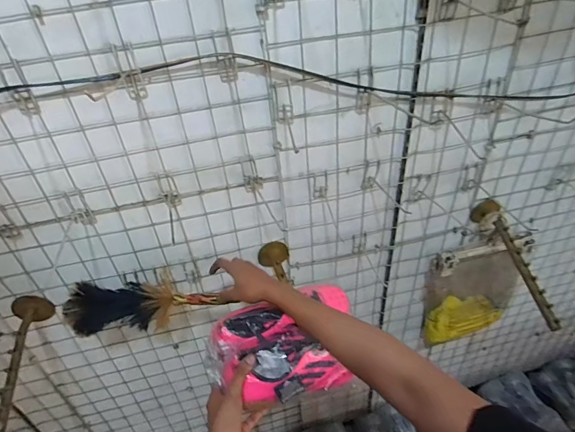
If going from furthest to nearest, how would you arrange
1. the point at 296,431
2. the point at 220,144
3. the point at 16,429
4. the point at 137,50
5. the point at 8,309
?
the point at 296,431 → the point at 16,429 → the point at 8,309 → the point at 220,144 → the point at 137,50

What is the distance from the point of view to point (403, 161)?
2.453 ft

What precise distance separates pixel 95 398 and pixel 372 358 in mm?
859

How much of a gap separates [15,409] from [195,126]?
33.28 inches

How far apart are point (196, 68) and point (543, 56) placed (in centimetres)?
61.4

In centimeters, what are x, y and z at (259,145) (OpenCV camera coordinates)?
(-5.0, -12.4, 65.2)

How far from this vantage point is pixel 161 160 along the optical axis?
0.629 metres

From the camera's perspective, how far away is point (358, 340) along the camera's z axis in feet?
1.486

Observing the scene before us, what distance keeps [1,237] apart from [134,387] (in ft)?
1.782

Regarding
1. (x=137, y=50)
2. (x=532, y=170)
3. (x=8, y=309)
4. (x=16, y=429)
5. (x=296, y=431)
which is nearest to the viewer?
(x=137, y=50)

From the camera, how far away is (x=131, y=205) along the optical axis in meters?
0.663

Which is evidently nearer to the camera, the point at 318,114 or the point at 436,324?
the point at 318,114

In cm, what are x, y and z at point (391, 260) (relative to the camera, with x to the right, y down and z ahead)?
(25.2, 10.8, 91.1)

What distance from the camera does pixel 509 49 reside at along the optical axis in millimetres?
659

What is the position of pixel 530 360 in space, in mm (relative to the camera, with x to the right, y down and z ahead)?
(876, 518, 1364)

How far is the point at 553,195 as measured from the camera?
35.57 inches

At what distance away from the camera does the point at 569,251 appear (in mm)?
1056

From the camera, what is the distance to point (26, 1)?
0.462 m

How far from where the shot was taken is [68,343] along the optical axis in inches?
32.66

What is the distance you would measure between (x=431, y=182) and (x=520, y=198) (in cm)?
25.6

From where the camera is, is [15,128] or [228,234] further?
[228,234]

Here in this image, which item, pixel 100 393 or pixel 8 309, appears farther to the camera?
pixel 100 393

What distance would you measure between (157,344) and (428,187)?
72.7cm
